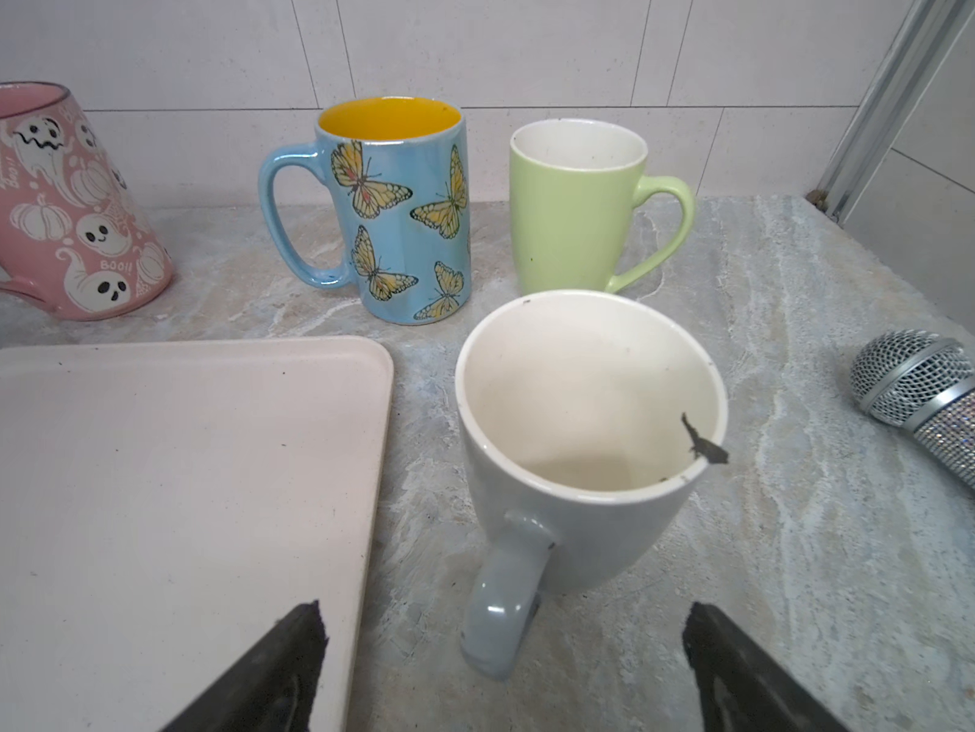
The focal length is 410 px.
Along the camera's viewing axis, the green mug at column 581, row 247 is 26.2 cm out.
Along the camera's viewing axis, the handle at column 654, row 184 is 24.3 cm out.
Along the camera's viewing axis, the rhinestone microphone at column 919, row 387 is 21.4 cm out.
Along the camera's viewing axis, the beige tray at column 159, row 481 is 21.3 cm out.
For a straight-on approach to the green mug at column 581, row 247, shift the end effector 4.7 cm right and 4.5 cm up.
The sideways and vertical offset from the gripper's axis to the handle at column 654, row 184 is 8.7 cm right and 8.0 cm up.
From the hand's current position, the beige tray at column 159, row 481 is to the left.
